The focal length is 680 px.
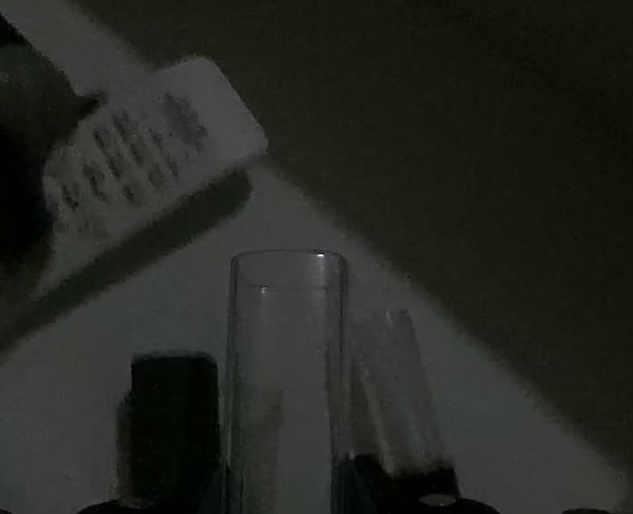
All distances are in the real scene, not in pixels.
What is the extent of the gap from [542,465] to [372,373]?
63 millimetres

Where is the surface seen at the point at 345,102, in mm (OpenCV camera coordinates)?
(10, -55, 236)

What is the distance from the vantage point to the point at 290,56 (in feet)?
0.795

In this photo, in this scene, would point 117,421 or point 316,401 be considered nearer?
point 316,401

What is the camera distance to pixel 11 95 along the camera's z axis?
0.157 metres

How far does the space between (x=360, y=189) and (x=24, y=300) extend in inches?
4.56

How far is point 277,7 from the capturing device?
249mm

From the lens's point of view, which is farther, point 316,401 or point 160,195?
point 160,195

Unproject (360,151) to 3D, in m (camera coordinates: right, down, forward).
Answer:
(0.015, -0.036, 0.231)

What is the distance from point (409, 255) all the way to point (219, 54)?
0.102 meters

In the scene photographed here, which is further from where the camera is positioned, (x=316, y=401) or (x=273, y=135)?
(x=273, y=135)

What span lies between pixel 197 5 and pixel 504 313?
0.530 feet

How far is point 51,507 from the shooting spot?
0.644 feet

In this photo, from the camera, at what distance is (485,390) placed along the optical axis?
0.207 metres

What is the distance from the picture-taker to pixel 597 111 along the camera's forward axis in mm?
224

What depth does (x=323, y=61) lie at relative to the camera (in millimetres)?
241

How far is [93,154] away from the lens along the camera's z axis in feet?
0.694

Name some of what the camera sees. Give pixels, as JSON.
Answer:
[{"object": "clear tube", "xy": [287, 454]}]
